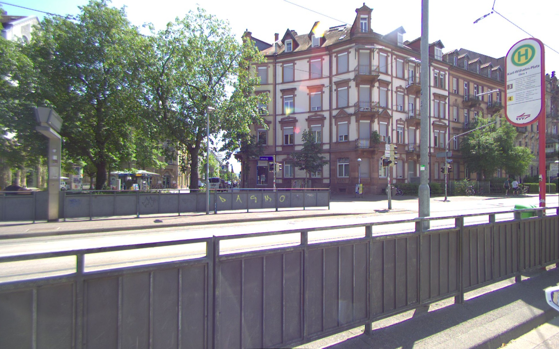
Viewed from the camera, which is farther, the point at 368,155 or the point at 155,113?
the point at 368,155

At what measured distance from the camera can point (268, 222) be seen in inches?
388

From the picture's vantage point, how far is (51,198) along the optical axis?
30.1ft

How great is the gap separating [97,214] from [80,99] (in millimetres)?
9534

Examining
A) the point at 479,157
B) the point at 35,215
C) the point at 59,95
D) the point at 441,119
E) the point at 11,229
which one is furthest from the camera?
the point at 441,119

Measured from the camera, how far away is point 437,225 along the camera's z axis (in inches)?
365

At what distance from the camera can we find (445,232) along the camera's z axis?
810cm

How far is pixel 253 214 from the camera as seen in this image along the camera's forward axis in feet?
35.2

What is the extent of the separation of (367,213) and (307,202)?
282 centimetres

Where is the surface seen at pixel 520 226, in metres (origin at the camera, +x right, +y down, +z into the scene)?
(3.39, 0.68, 4.07)

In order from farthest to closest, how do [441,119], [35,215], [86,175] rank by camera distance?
[86,175]
[441,119]
[35,215]

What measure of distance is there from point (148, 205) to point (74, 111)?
9156 mm

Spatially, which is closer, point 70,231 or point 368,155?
point 70,231

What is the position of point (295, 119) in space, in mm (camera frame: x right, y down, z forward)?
(1576, -6371, 33424)

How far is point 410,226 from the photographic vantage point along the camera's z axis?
8991 millimetres

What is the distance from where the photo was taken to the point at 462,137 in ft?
118

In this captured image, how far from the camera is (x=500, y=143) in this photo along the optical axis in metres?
33.1

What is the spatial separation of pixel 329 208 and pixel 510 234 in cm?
945

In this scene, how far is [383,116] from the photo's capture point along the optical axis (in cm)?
3103

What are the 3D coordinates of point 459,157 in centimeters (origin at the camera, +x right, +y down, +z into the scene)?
(2159, -221, 3486)

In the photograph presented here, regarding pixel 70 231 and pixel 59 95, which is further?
pixel 59 95

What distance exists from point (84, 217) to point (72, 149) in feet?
37.4

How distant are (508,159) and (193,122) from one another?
3356 centimetres
